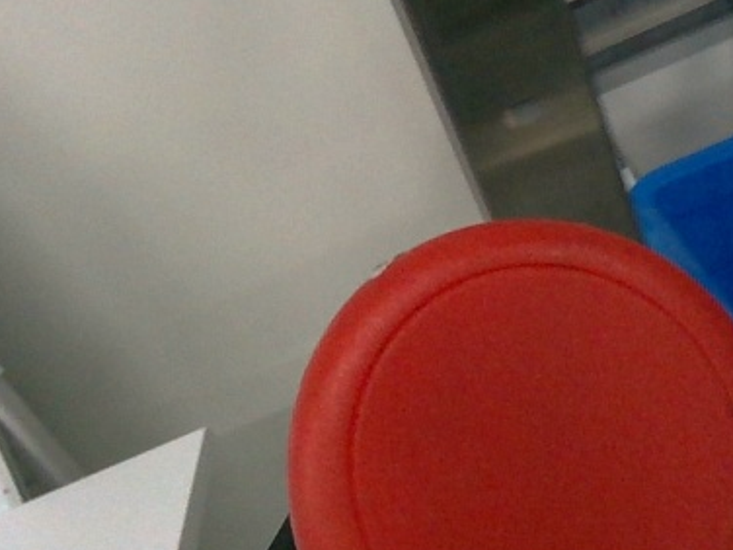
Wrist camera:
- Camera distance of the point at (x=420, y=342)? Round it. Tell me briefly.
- Relative to the camera, the point at (x=420, y=342) sits at a depth of 6 cm.
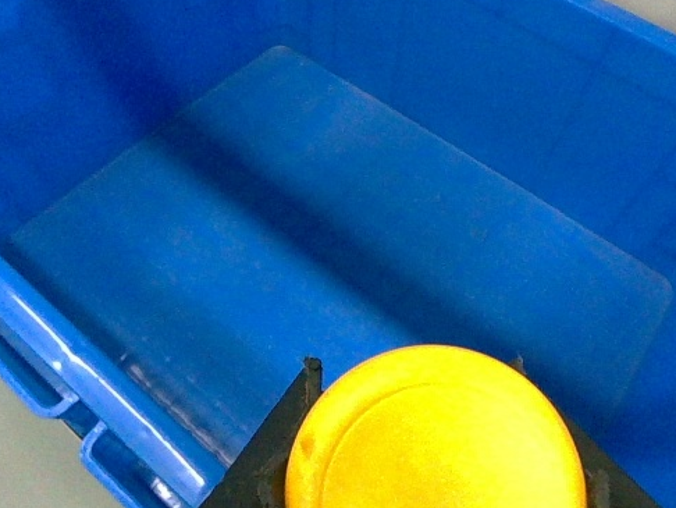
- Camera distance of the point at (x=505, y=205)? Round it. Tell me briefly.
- Relative to the camera, the point at (x=505, y=205) sits at a depth of 43 cm.
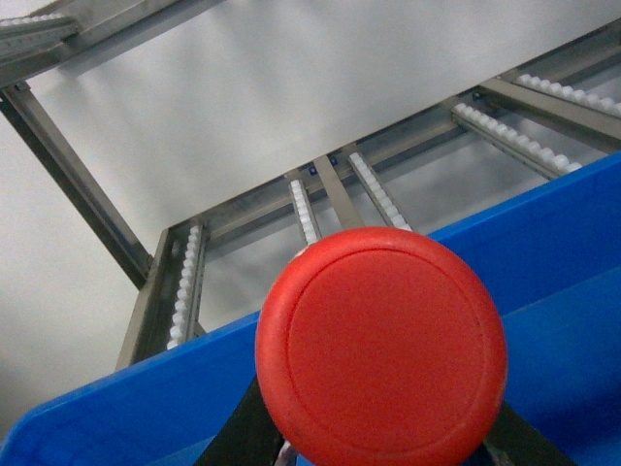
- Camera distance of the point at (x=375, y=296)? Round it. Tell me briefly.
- Relative to the camera, the point at (x=375, y=296) sits at a depth of 6 cm.
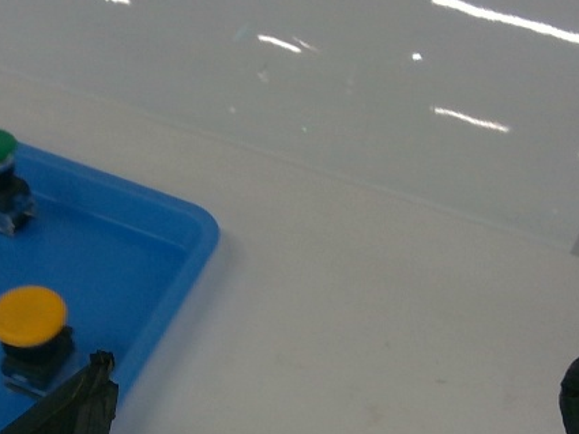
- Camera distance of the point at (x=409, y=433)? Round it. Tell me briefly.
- Relative to the camera, the point at (x=409, y=433) sits at a depth of 36 cm.
